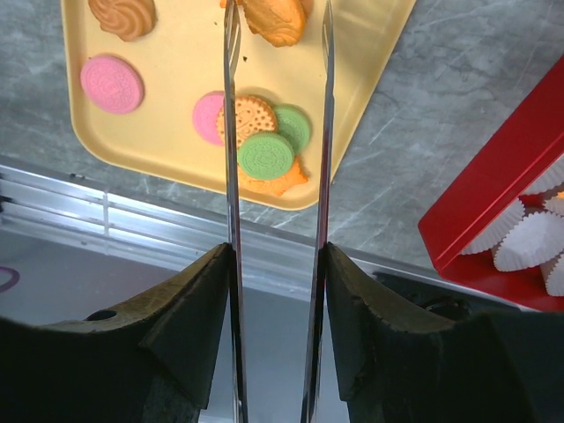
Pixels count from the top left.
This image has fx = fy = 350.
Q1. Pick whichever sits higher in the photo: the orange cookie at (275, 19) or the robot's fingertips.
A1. the orange cookie at (275, 19)

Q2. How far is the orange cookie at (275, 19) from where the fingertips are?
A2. 16 centimetres

